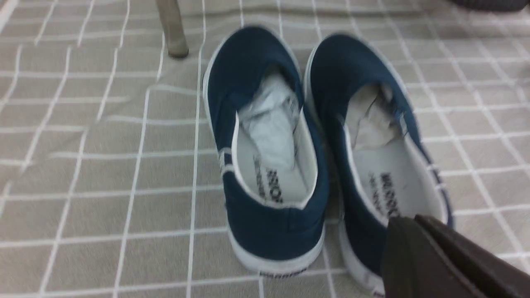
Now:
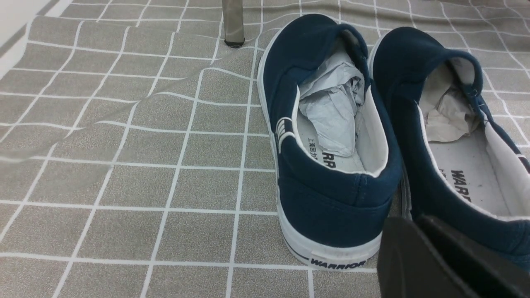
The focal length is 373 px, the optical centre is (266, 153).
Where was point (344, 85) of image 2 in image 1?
[282, 104]
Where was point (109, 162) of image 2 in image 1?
[65, 195]
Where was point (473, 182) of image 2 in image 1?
[399, 183]
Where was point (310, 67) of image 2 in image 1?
[248, 92]
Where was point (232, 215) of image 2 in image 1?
[188, 235]
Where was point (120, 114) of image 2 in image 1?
[71, 143]
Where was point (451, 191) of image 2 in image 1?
[366, 207]
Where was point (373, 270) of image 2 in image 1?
[315, 272]
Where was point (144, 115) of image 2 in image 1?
[95, 142]
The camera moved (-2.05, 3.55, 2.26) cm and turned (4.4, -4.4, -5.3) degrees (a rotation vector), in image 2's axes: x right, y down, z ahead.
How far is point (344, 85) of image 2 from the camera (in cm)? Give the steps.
Same point in image 1: (282, 104)
Lens distortion: small
Without the rotation = (282, 104) rotated by (-4.4, 4.4, 5.3) degrees = (314, 136)
Parallax in y = 136 - 85 = 51 px
Pixels from centre = 136 - 153 = -17 px
Depth = (focal length * move down - pixels from centre * move ahead) / parallax = (373 * 3.55 - (-17) * 2.26) / 51 = (1324.15 - (-38.42)) / 51 = 1362.57 / 51 = 26.7 cm
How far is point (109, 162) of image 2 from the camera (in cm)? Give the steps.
Same point in image 1: (65, 195)
Lens distortion: small
Without the rotation = (65, 195) rotated by (-4.4, 4.4, 5.3) degrees = (95, 205)
Parallax in y = 205 - 162 = 43 px
Pixels from centre = 205 - 153 = 52 px
Depth = (focal length * move down - pixels from centre * move ahead) / parallax = (373 * 3.55 - 52 * 2.26) / 43 = (1324.15 - 117.52) / 43 = 1206.63 / 43 = 28.1 cm
